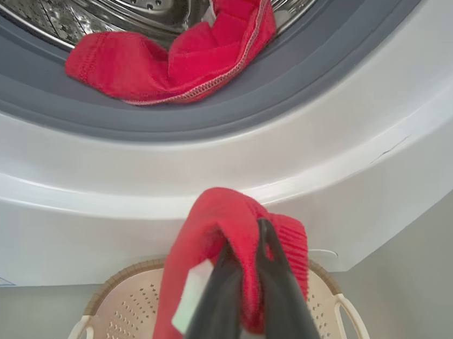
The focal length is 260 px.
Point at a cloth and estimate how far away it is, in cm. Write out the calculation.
Position in the image: (144, 75)
Opposite edges: (87, 84), (275, 28)
Size in the image = sqrt((275 - 87)^2 + (84 - 28)^2) = 196 px
Real size ≈ 14.3 cm
Distance = focal length * real size / size in the image = 260 * 14.3 / 196 = 19.0 cm
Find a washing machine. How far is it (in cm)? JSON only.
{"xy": [394, 85], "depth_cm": 18.1}
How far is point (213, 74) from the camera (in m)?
0.18
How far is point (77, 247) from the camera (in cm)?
28.6
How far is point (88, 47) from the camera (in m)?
0.18
